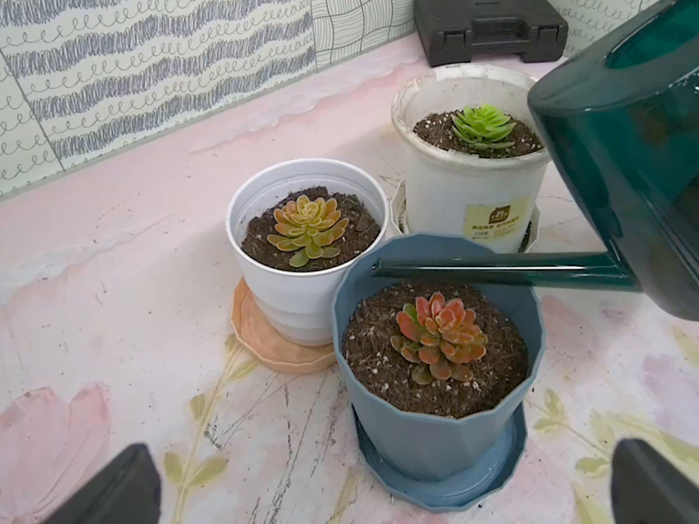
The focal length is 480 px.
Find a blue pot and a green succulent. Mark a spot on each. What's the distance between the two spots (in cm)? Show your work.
Blue pot: pixel (434, 447), depth: about 28.2 cm
Green succulent: pixel (481, 126), depth: about 46.0 cm
Difference across the image: about 21.3 cm
Depth difference = 46.0 - 28.2 = 17.8 cm
Distance = sqrt(difference across the image^2 + depth difference^2) = sqrt(21.3^2 + 17.8^2) = 27.8 cm
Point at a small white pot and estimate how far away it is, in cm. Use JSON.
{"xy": [292, 296], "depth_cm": 35.5}
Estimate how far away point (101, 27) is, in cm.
59.2
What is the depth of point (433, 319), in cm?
32.0
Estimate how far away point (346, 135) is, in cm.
67.4
